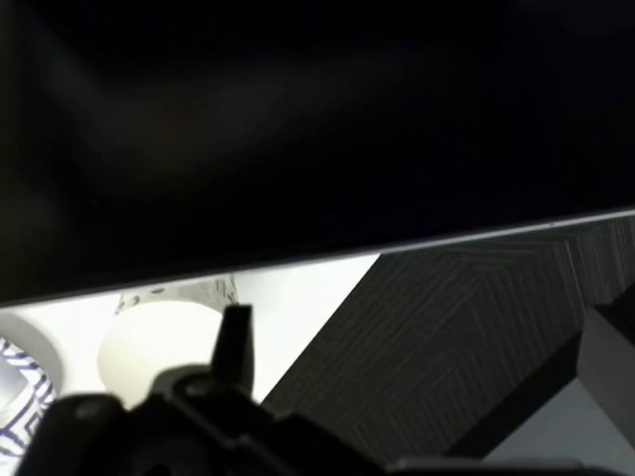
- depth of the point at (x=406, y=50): 228 millimeters
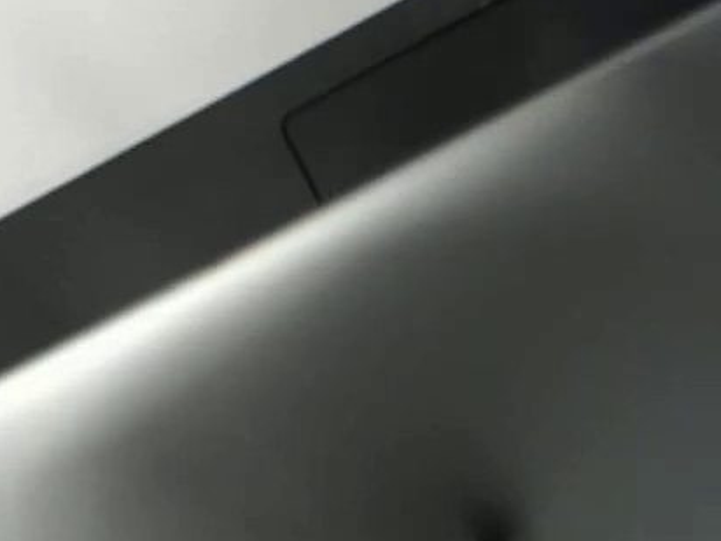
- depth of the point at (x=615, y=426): 133 millimeters
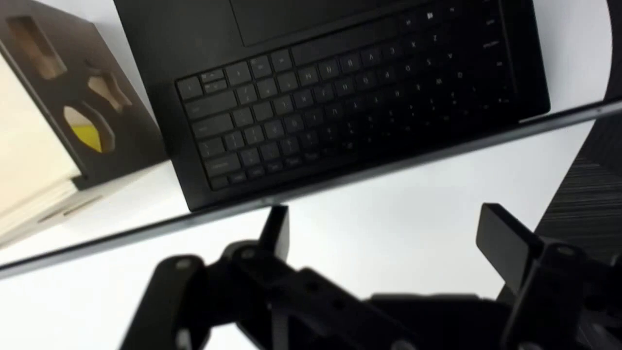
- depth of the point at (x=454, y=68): 308 millimeters
